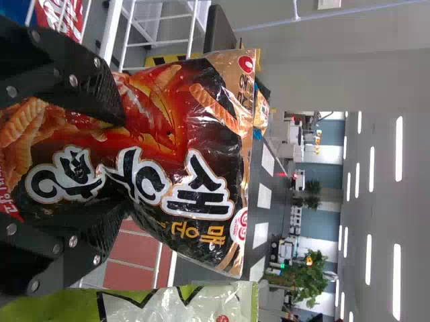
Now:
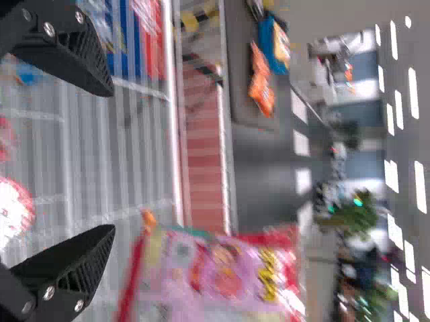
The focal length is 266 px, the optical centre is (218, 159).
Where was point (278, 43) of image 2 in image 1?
[258, 113]
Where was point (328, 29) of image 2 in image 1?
[308, 102]
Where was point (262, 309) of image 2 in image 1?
out of view
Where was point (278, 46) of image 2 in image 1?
[258, 116]
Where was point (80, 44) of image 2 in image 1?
moved
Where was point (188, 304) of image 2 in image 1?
out of view
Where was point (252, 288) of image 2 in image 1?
out of view
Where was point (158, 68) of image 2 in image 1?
hidden
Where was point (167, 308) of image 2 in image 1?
out of view
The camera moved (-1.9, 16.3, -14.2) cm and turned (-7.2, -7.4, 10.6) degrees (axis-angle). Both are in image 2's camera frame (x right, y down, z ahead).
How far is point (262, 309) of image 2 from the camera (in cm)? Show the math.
In image 1: out of view, so can't triangulate
Depth by eye ≈ 28.9 cm
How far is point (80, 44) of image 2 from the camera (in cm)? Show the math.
In image 1: it moved, so can't triangulate
Depth by eye ≈ 12.1 cm
